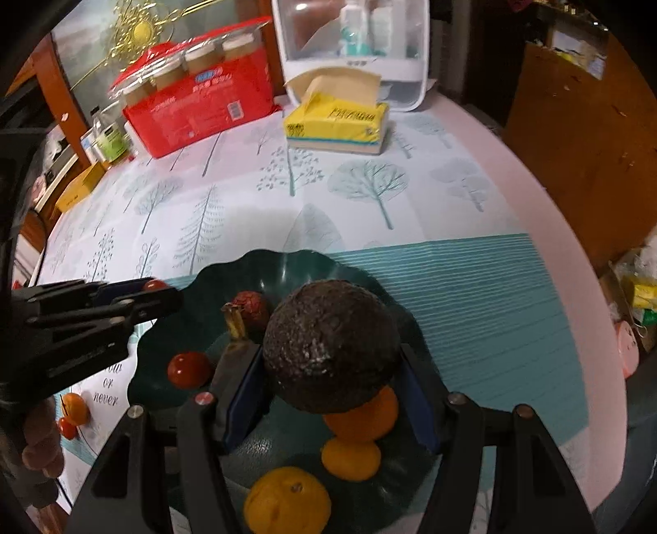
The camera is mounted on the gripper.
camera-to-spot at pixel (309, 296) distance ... 97 mm
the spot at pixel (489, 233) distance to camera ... 224 mm
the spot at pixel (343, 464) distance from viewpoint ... 115 mm
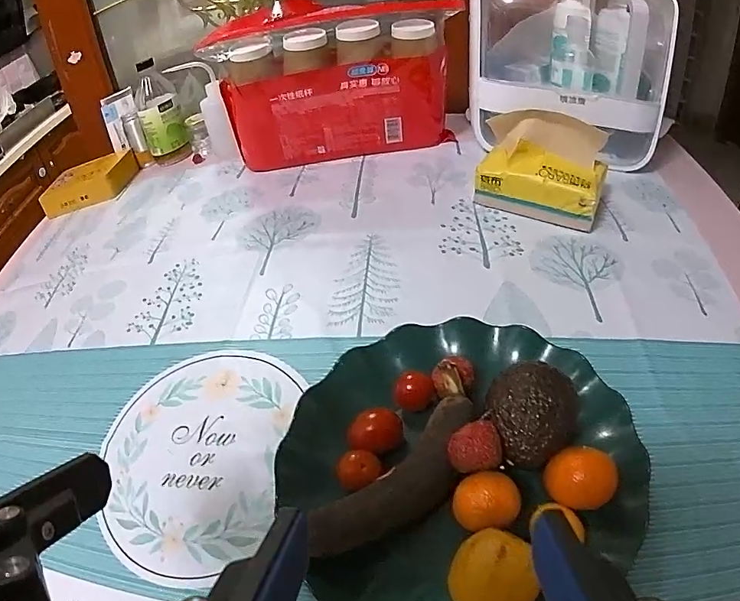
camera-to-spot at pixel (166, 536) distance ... 277 mm
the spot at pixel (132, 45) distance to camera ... 697 mm
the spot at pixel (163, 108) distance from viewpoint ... 674 mm
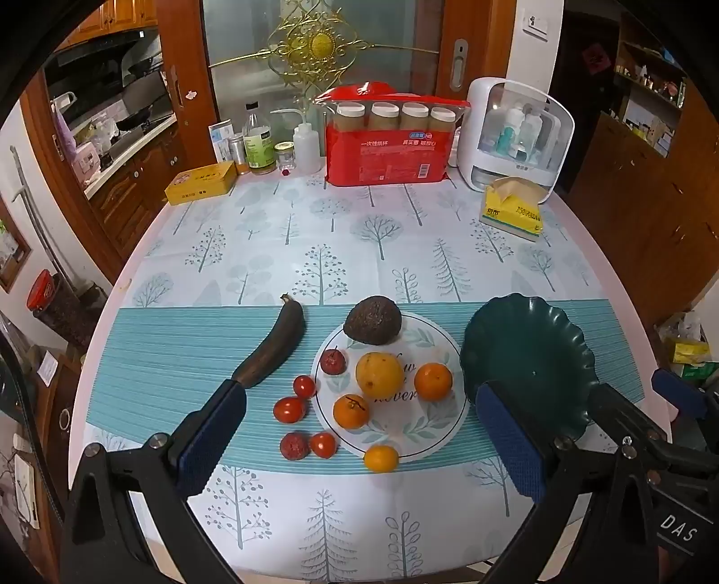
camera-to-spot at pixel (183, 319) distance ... 371 mm
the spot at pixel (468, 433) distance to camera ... 284 mm
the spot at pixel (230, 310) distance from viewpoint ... 382 mm
